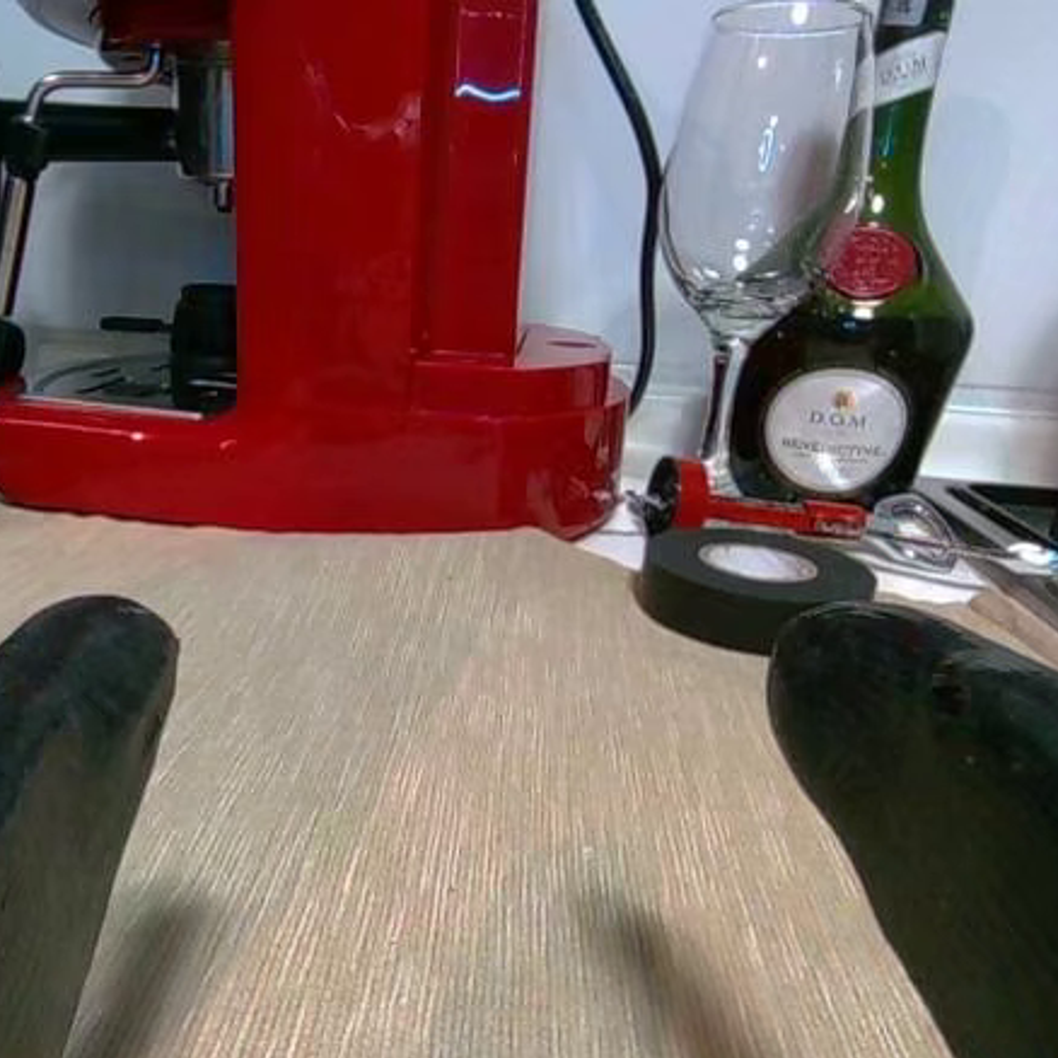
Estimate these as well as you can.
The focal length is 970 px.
How wide is the red label where the fingers would close on it (mm)? about 28 mm
Let me know the depth of the dark bottle. Give it in mm. about 391 mm
Quick check: how far is the dark bottle at 844,385 from the black tape roll at 699,585 (mm)? about 166 mm
Estimate the distance from the camera to the red label. Give it in mm. about 385 mm
